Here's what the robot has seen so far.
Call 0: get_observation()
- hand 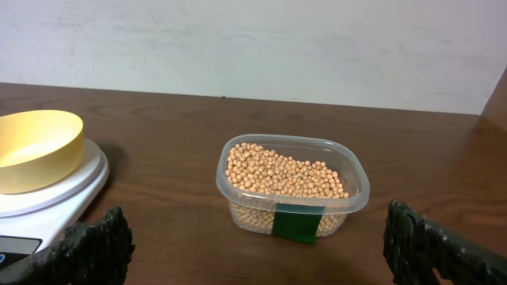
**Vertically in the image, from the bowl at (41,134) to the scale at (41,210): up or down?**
Down

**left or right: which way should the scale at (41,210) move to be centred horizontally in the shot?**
Right

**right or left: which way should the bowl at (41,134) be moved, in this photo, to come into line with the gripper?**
Right

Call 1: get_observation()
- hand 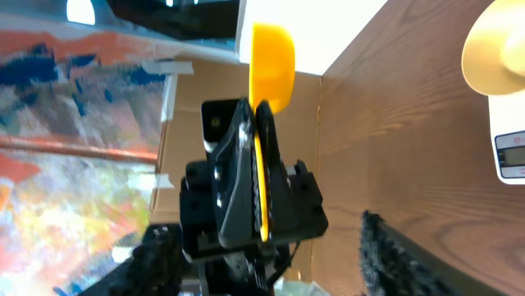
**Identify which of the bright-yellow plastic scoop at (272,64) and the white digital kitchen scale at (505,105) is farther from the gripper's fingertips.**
The white digital kitchen scale

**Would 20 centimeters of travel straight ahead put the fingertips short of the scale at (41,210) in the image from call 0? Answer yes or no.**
No

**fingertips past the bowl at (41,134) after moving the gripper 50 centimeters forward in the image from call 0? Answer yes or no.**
Yes

